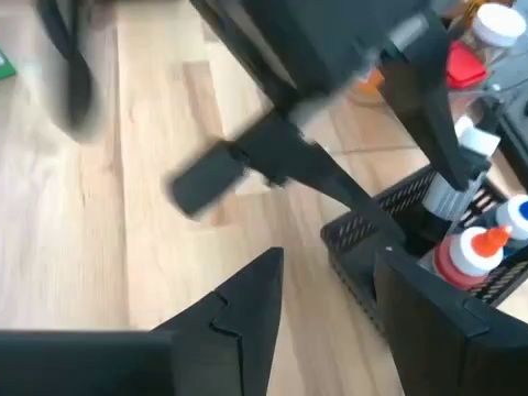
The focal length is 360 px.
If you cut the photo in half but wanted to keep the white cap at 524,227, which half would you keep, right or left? right
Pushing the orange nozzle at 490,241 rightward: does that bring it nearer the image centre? no
